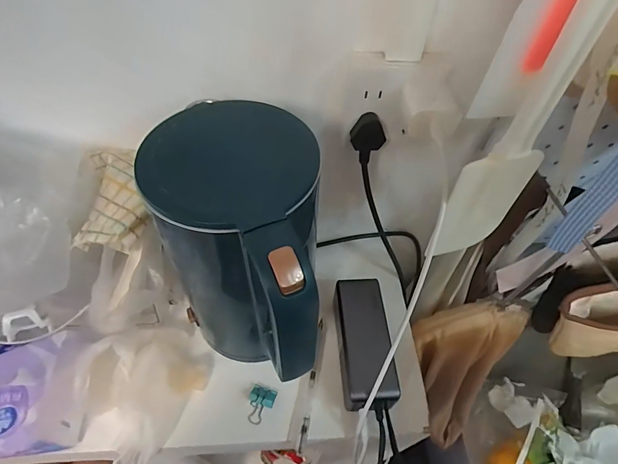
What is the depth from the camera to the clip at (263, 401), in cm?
39.3
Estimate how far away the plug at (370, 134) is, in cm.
36.4
